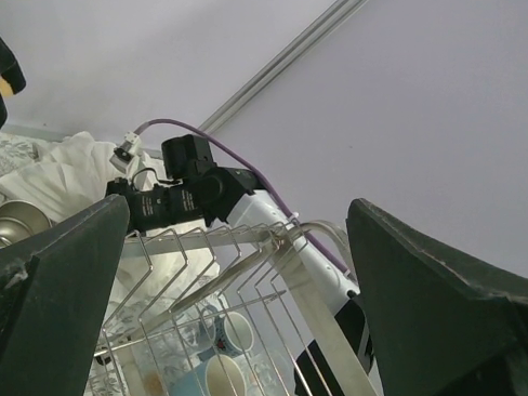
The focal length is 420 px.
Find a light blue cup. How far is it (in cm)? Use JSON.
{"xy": [220, 378], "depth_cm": 62.7}
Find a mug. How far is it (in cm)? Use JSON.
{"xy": [232, 332], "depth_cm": 73.2}
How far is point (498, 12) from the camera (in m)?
0.704
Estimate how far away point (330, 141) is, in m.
0.867
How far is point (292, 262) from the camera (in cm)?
43.3
